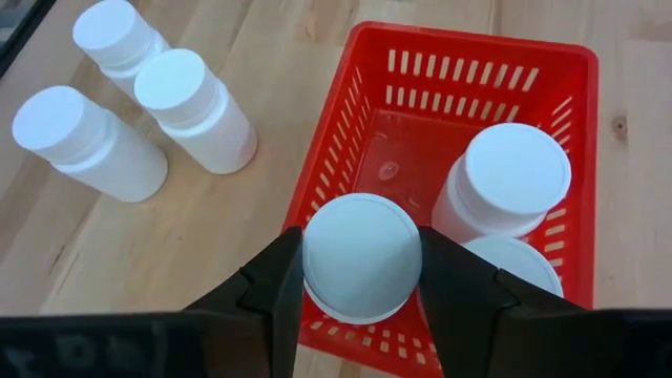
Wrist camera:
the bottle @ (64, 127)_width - 39 mm
